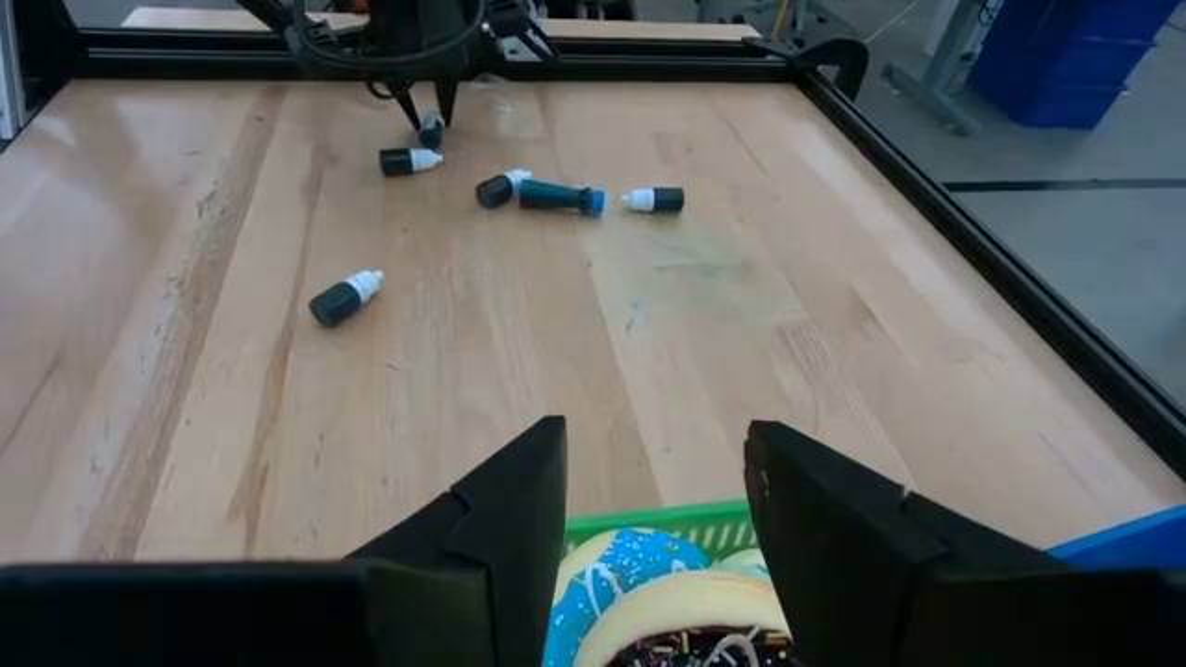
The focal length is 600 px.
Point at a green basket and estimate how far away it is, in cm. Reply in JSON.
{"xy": [710, 525], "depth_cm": 23.7}
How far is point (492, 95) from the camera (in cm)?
59.3
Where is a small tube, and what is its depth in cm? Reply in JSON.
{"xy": [336, 304], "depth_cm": 35.3}
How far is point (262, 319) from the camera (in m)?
0.357
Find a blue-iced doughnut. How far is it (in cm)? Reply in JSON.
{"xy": [627, 556], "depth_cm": 20.8}
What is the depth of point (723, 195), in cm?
50.3
